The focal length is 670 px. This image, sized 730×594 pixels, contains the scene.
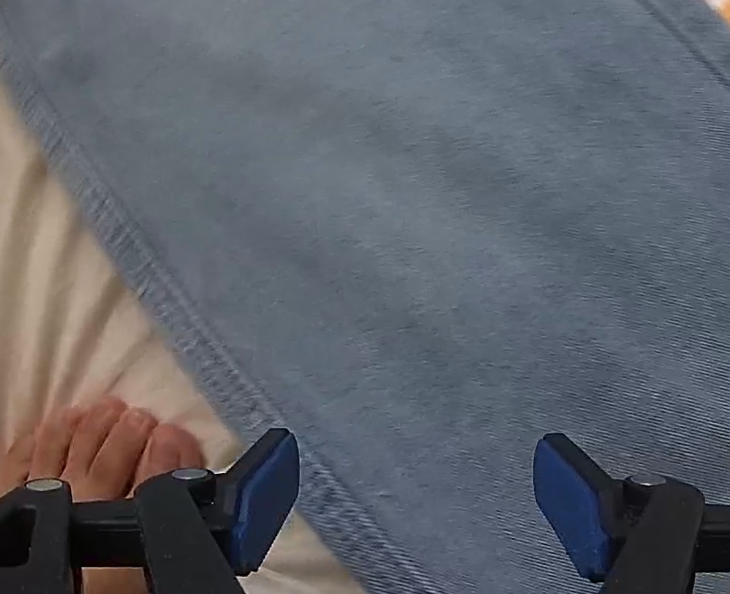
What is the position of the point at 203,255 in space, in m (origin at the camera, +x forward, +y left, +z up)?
(0.252, 0.062, 0.016)

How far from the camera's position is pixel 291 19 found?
264 mm

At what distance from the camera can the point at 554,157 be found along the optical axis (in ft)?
0.73

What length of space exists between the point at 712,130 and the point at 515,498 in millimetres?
145

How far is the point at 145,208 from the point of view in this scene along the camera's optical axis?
263 millimetres

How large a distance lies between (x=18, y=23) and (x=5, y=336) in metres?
0.17

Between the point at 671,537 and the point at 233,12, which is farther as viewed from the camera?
the point at 233,12

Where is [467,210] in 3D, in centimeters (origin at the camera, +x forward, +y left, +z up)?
(22.8, -3.5, 3.0)

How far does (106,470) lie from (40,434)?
0.05m

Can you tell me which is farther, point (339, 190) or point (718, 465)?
point (339, 190)

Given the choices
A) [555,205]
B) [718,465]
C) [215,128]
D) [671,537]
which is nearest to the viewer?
[671,537]

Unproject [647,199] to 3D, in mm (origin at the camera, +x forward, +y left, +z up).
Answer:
(211, -95, 33)

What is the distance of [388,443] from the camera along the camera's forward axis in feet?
0.72

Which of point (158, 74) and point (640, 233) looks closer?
point (640, 233)

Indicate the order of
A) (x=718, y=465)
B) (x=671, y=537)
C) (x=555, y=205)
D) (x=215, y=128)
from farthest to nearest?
1. (x=215, y=128)
2. (x=555, y=205)
3. (x=718, y=465)
4. (x=671, y=537)

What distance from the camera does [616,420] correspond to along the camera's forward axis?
200mm

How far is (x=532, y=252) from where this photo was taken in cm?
21.9

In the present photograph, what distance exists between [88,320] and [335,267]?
114 mm

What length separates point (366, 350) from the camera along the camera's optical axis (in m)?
0.23

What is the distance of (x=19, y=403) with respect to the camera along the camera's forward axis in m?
0.27

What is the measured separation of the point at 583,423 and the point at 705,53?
5.64 inches

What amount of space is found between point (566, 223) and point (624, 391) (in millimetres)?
60

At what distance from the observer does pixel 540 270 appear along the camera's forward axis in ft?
0.71
